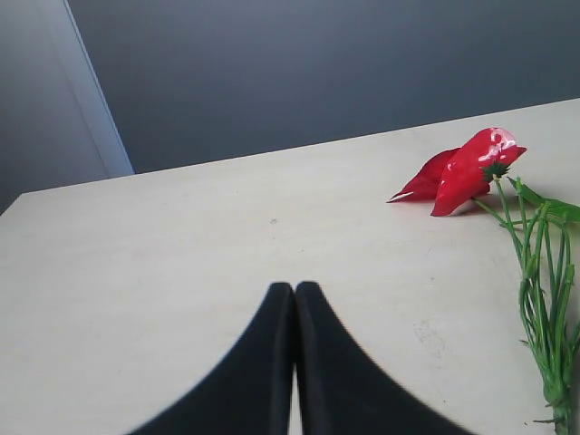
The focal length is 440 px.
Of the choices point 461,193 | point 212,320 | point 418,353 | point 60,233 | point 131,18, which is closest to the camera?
point 418,353

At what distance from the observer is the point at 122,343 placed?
1.321 ft

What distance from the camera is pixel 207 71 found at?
40.31 inches

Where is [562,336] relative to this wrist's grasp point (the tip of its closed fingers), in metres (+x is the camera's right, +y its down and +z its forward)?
(0.186, 0.064, 0.189)

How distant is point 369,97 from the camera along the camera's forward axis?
106.4 centimetres

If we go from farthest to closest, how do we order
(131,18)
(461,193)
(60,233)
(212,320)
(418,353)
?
(131,18) > (60,233) > (461,193) > (212,320) > (418,353)

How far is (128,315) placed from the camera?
43.4cm

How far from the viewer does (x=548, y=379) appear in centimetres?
28.7

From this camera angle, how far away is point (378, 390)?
0.069 meters

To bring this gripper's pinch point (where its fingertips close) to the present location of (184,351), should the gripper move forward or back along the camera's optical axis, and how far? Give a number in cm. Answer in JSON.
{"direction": "forward", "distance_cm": 26.3}

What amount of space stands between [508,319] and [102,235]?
47.3 cm

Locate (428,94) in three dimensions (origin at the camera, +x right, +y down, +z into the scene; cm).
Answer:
(33.2, -24.4, 106.5)

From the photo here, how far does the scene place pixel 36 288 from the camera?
502mm

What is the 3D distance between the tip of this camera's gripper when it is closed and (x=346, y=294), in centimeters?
29.9

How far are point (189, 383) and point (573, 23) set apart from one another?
1069 mm

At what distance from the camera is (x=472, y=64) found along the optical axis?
3.371 ft

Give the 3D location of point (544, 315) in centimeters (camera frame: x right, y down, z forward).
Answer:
(18.5, 8.5, 32.5)

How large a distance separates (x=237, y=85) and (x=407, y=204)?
2.088 feet

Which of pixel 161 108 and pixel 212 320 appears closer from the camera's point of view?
pixel 212 320

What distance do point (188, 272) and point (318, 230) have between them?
151 mm

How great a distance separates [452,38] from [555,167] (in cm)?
54.7

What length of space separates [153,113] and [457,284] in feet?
2.829

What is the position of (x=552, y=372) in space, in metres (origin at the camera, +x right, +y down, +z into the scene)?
(0.169, 0.112, 0.288)

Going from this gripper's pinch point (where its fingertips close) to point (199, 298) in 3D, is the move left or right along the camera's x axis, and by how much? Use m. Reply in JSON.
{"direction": "left", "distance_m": 0.088}

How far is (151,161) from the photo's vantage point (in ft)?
3.673

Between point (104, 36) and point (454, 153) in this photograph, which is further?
point (104, 36)

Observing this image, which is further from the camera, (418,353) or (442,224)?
(442,224)
